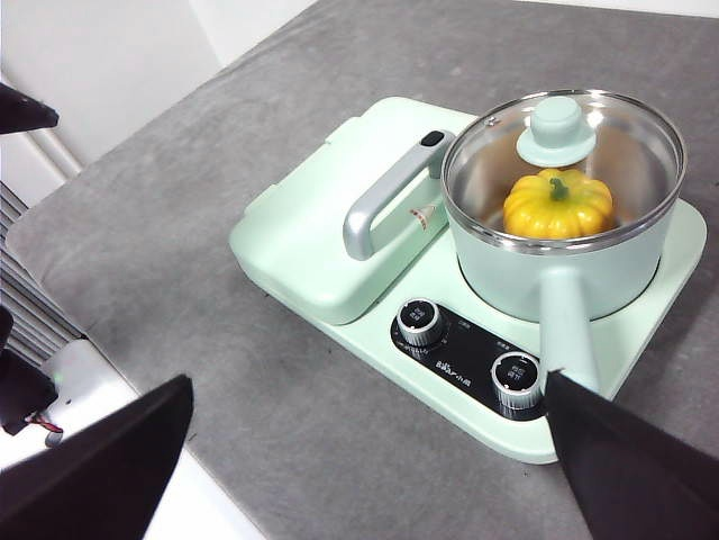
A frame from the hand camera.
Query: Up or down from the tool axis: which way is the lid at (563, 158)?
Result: To aim directly at the lid at (563, 158), the end effector must shift, in its own frame, up.
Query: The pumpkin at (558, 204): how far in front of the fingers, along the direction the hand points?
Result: Estimated 26.5 centimeters.
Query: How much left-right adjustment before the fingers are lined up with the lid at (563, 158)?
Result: Around 12.4 centimeters to the right.
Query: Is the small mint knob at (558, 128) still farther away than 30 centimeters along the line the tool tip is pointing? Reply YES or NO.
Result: NO.
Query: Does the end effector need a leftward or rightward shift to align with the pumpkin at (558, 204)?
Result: The pumpkin at (558, 204)? right.
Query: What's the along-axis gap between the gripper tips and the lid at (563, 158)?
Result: Looks like 22.5 centimeters.
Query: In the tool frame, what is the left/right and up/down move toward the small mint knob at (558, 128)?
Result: Move 11.8 centimeters to the right and 3.8 centimeters up to align with the small mint knob at (558, 128).
